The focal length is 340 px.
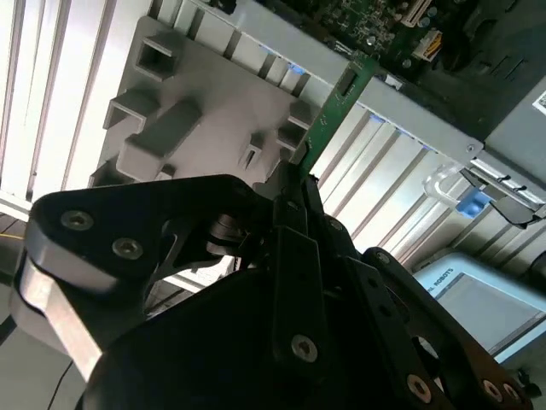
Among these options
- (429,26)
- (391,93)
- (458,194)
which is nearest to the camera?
(391,93)

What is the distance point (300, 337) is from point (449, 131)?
0.577 ft

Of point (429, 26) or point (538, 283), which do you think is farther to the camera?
point (538, 283)

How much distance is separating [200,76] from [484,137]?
264mm

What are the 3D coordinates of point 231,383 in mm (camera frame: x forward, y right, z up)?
(60, -7, -32)

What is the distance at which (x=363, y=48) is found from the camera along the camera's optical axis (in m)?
0.313

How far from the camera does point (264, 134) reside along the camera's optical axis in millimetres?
374

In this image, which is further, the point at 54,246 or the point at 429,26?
the point at 429,26

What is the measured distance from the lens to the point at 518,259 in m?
0.448

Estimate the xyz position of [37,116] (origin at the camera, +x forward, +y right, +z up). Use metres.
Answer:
(0.383, -0.268, 0.098)

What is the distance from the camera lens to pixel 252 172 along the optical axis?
398 millimetres

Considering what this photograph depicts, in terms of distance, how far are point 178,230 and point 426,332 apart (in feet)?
0.263

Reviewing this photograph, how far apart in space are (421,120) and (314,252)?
5.36 inches

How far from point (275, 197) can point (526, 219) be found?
0.650 feet

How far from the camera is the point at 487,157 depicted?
0.204 m

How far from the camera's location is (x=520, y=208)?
232mm

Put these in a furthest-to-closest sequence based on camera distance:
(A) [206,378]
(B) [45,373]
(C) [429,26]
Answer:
(B) [45,373]
(C) [429,26]
(A) [206,378]

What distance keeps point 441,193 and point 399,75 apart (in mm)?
132

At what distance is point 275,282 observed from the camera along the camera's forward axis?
8.0 cm

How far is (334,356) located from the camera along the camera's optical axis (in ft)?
0.249

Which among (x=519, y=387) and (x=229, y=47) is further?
(x=229, y=47)

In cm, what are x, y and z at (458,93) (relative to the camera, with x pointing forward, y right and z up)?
(25.0, 13.9, 8.1)

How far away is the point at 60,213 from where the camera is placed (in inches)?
2.93
